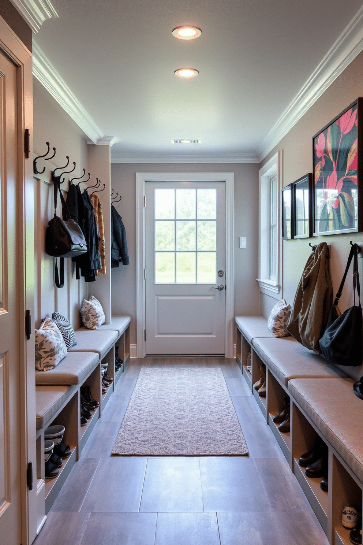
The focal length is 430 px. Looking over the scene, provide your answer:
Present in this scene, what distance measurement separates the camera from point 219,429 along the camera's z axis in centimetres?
304

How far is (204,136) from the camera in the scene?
14.0 feet

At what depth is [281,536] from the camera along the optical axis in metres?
1.87

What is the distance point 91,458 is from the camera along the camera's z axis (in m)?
2.63

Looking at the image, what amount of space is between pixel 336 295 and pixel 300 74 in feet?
4.79

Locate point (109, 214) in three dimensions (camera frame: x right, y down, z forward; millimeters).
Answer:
(-728, -584, 4344)

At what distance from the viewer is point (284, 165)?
391 cm

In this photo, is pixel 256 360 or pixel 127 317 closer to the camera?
pixel 256 360

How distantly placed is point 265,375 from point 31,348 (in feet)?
7.42

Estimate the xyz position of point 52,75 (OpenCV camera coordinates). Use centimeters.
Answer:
(-83, -126, 277)

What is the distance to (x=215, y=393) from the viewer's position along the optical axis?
12.6 feet

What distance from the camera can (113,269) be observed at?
5137 millimetres

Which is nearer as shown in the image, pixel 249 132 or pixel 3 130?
pixel 3 130

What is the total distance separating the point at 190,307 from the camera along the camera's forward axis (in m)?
5.12

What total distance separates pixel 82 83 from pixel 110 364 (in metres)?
2.37

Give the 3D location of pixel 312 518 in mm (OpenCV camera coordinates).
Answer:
(609, 1139, 2002)

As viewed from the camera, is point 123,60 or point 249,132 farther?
point 249,132

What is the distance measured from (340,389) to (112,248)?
3.01 m

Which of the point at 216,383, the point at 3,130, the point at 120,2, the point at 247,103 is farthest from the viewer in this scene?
the point at 216,383

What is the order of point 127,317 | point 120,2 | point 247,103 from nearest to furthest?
point 120,2, point 247,103, point 127,317

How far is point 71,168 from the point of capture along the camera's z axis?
3.69m

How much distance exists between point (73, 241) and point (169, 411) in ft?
4.98

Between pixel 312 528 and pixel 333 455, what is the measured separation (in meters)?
0.41
